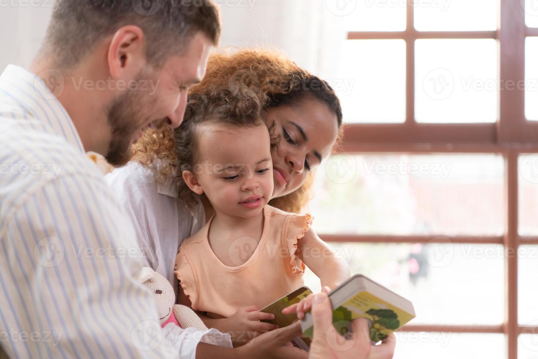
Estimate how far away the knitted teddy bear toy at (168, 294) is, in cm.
201.8
